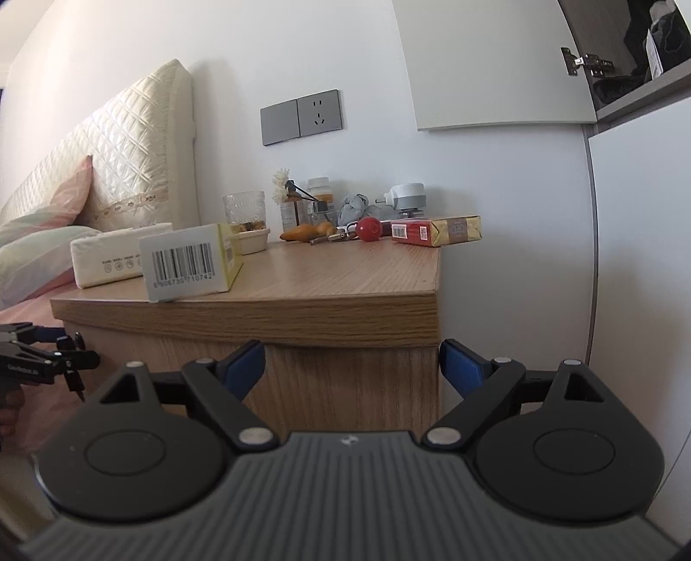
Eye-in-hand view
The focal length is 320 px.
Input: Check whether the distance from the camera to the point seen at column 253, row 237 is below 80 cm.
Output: yes
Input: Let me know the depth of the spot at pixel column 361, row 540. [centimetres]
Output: 3.2
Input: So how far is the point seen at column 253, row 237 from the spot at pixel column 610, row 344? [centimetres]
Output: 61.8
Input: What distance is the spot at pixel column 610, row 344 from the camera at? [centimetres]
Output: 41.8
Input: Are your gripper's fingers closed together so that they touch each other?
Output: No, there is a wide gap between them.
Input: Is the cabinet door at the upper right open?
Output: Yes, it's open.
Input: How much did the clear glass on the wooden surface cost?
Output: I can't tell its price from the photo.
